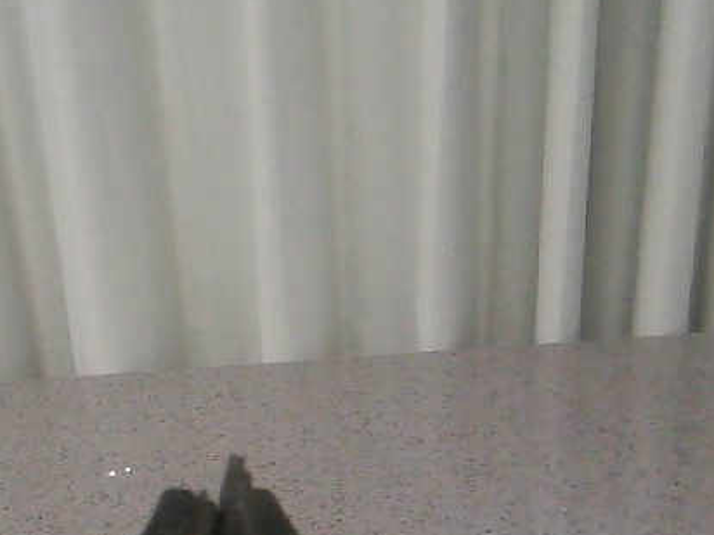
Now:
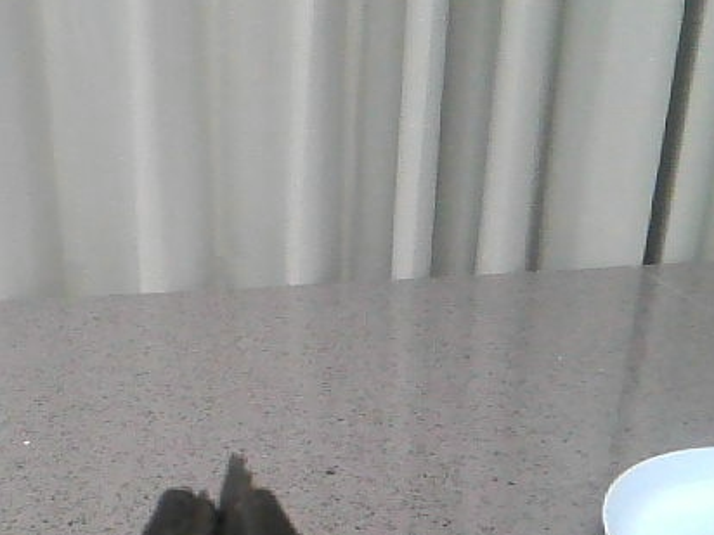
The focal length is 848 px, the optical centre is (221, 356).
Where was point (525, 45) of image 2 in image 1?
[685, 86]
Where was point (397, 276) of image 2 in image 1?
[542, 340]
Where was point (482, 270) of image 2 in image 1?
[639, 335]
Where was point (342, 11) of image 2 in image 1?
[474, 63]
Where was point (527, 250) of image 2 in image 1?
[691, 304]
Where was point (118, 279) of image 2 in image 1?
[240, 348]
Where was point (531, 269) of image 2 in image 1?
[694, 331]
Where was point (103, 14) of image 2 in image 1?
[221, 84]
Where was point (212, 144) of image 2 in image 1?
[335, 207]
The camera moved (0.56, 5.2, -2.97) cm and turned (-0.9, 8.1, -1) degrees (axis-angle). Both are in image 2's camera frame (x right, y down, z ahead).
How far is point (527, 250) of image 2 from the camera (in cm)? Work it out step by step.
Match in image 1: (691, 304)
Lens distortion: small
With the camera's turn undone = (691, 304) rotated by (0.9, -8.1, 1) degrees = (546, 301)
Disparity in y = 301 - 250 = 51 px
Pixels from centre = 301 - 356 = -55 px
Depth = (focal length · move down - pixels from centre · move ahead) / disparity = (848 · 5.2 - (-55) · (-2.97)) / 51 = (4409.6 - 163.35) / 51 = 4246.25 / 51 = 83.3 cm
